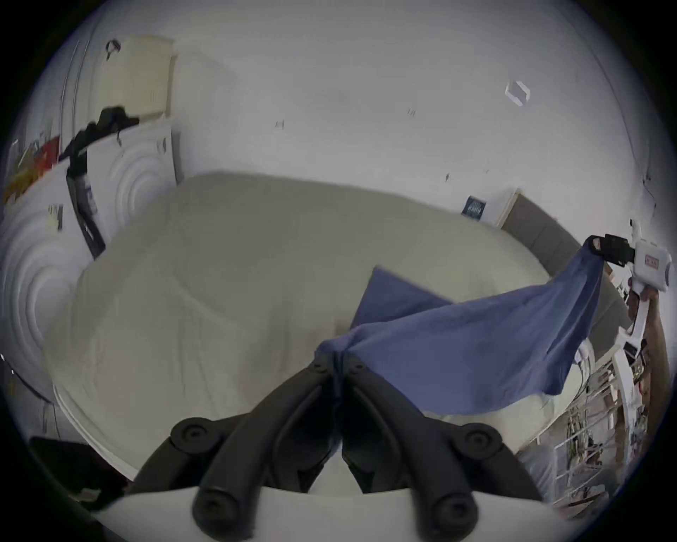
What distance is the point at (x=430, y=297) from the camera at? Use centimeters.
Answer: Approximately 45.2 centimeters
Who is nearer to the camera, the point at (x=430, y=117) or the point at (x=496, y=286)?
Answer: The point at (x=496, y=286)
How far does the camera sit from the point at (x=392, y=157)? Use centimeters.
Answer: Approximately 93.8 centimeters
